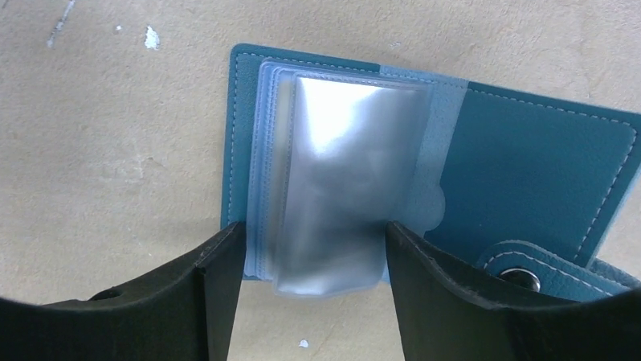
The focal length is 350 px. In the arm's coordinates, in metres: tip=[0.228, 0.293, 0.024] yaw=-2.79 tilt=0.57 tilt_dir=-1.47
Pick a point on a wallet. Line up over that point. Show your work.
Wallet: pixel (521, 169)
Going straight down, the gripper lands at: (315, 228)
Offset right in the picture: about 0.078 m
Offset up in the picture: about 0.029 m
Picture right, in the arm's axes = (cos(yaw), sin(yaw)) = (cos(-2.79), sin(-2.79)) = (-0.939, -0.344)
Picture up, in the arm's axes = (-sin(yaw), cos(yaw)) = (0.344, -0.939)
Move = offset right * picture right + offset up * picture up = 0.078 * (-0.939, -0.344) + 0.029 * (0.344, -0.939) = (-0.063, -0.054) m
New position = tip + move = (0.228, 0.293) + (-0.063, -0.054) = (0.165, 0.239) m
Distance to move = sqrt((-0.063)^2 + (-0.054)^2) = 0.083 m
Lined up before moving (within 0.02 m)? 0.083 >= 0.02, so no
